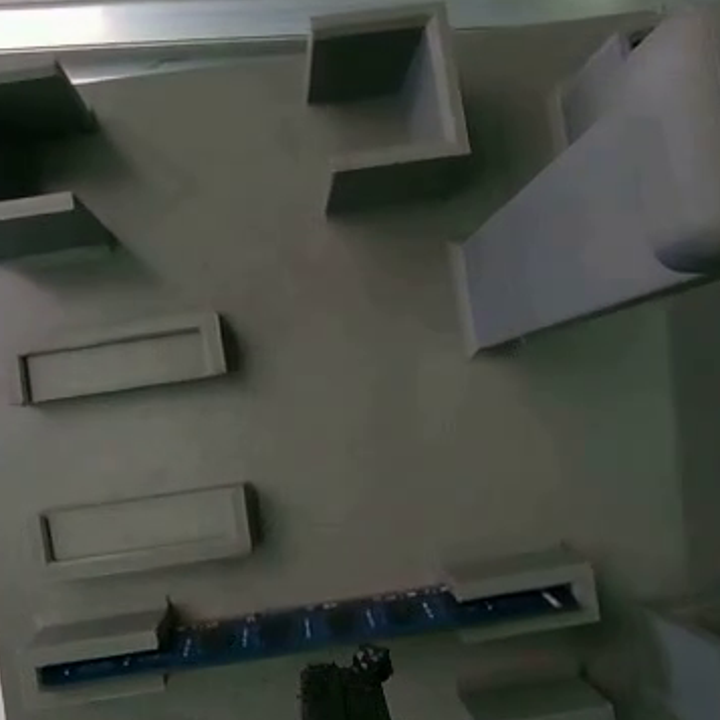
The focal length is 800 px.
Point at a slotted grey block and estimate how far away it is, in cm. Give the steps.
Pixel: (382, 63)
Edges: (369, 10), (401, 199)
Size in pixels = √((401 − 369)² + (199 − 10)²) = 192 px
True size ≈ 4.7 cm
Distance from the camera = focal length × true size ÷ size in pixels = 800 × 4.7 ÷ 192 = 19.6 cm
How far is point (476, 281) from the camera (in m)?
0.209
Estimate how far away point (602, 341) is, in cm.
22.5
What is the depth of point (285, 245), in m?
0.223
